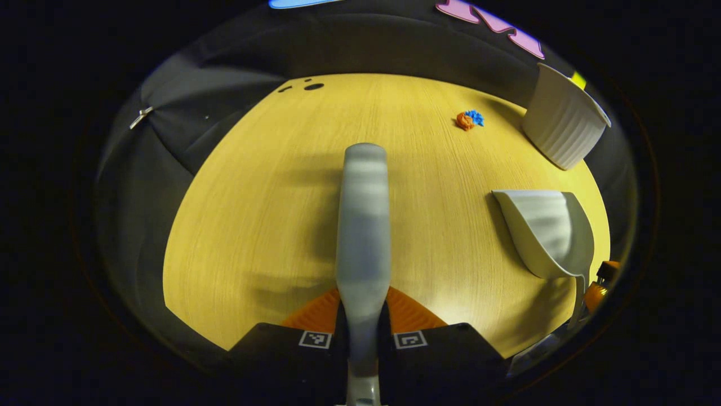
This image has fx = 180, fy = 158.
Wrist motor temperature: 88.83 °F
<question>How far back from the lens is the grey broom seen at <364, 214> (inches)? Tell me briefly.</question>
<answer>Depth: 4.6 inches.</answer>
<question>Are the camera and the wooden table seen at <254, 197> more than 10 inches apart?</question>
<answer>No</answer>
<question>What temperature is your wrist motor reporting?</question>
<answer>Your wrist motor is reporting 88.83 °F.</answer>
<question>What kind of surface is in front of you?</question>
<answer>It is a light, yellowish table top with a wood grain.</answer>
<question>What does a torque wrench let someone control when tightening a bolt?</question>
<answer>It lets them control how much turning force is applied to the bolt.</answer>
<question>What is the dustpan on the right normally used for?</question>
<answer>Collecting swept-up dirt and litter</answer>
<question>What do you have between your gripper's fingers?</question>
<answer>You are holding a long, smooth grey object that looks like a handle.</answer>
